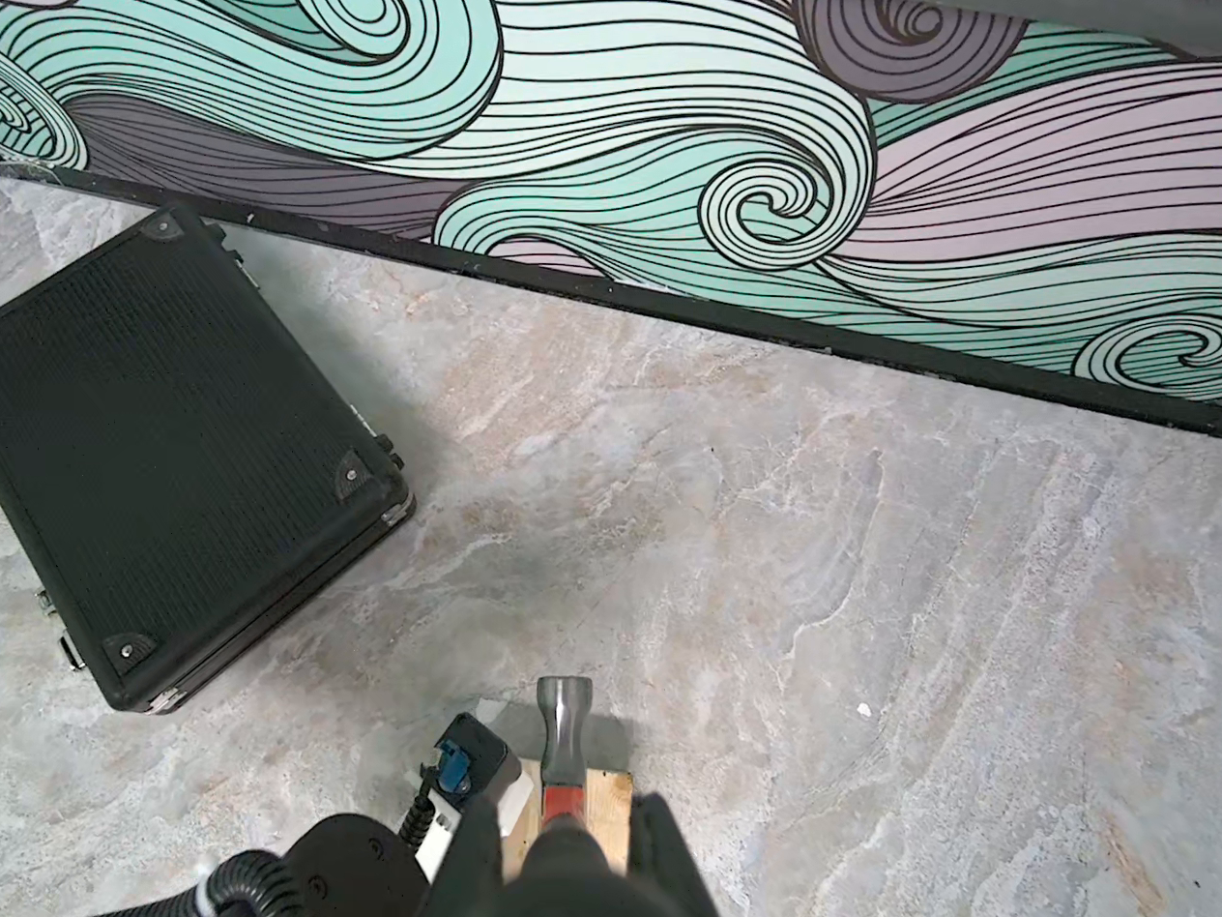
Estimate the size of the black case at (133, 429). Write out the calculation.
Physical size ~ 30.0 cm
Endpoints: (25, 293), (283, 617)
Size in the image = sqrt((283 - 25)**2 + (617 - 293)**2) = 414 px
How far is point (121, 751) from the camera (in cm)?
42.0
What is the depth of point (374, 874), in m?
0.208
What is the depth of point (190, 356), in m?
0.460
